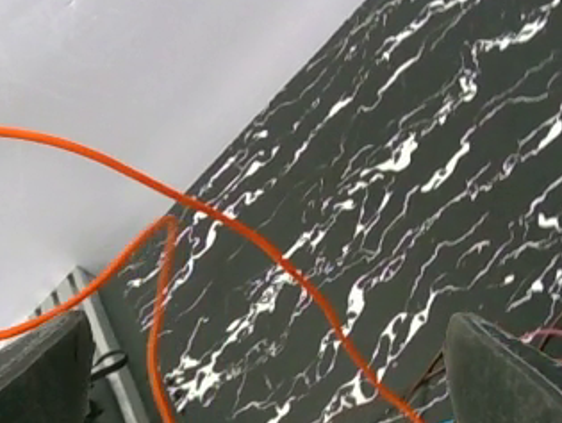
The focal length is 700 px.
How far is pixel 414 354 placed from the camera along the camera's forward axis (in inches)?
18.69

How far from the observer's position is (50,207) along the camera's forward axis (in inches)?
32.16

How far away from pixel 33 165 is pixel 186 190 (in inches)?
6.88

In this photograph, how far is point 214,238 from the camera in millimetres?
707

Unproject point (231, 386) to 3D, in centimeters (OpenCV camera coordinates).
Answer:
(-4.1, 14.3, 56.7)

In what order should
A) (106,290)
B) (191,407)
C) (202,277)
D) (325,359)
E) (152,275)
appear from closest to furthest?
(325,359)
(191,407)
(202,277)
(152,275)
(106,290)

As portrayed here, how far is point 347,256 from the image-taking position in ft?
1.88

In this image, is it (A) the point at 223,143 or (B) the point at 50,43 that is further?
(A) the point at 223,143

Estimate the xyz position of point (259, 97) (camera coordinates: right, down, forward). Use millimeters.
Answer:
(-25, -133, 826)

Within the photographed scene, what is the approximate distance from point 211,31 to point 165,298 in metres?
0.31

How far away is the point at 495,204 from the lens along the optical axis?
509 mm

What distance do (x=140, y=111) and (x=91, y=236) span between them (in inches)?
6.58

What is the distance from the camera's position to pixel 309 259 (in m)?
0.60

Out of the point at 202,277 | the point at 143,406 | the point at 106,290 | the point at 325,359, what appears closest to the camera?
the point at 325,359

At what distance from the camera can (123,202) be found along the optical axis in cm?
85.2

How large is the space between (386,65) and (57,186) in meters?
0.40

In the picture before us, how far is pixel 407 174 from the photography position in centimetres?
58.5

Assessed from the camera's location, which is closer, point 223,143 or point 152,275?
point 152,275

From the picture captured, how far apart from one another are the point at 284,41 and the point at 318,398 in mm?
480

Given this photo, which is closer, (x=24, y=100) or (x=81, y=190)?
(x=24, y=100)

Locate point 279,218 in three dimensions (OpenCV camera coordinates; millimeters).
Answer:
(-2, 7, 659)

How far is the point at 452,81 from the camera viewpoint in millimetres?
618

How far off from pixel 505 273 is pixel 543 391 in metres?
0.39
